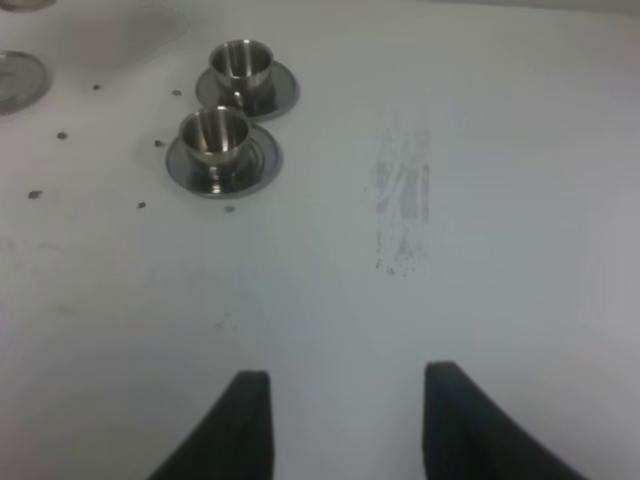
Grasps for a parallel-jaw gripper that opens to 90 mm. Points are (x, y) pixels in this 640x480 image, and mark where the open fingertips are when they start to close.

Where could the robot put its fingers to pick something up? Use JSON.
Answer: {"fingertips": [[166, 149], [266, 138]]}

